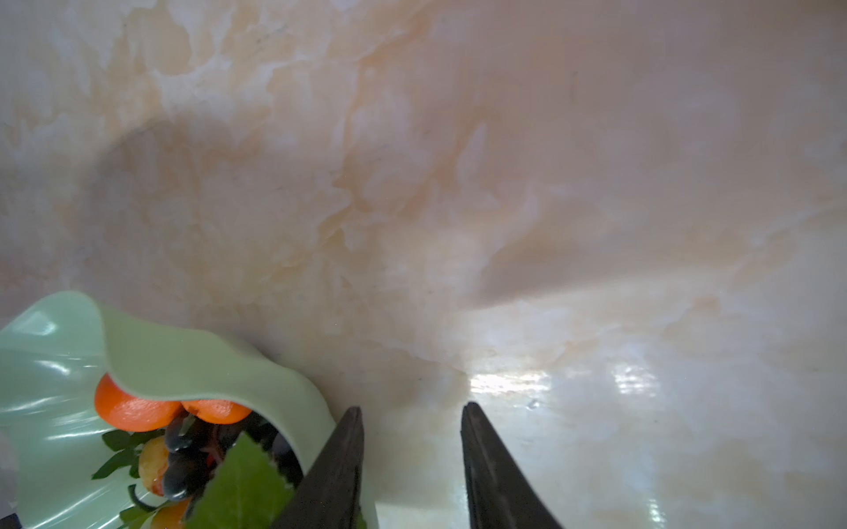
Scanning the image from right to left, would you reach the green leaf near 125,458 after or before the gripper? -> after
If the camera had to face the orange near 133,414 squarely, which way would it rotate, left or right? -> left
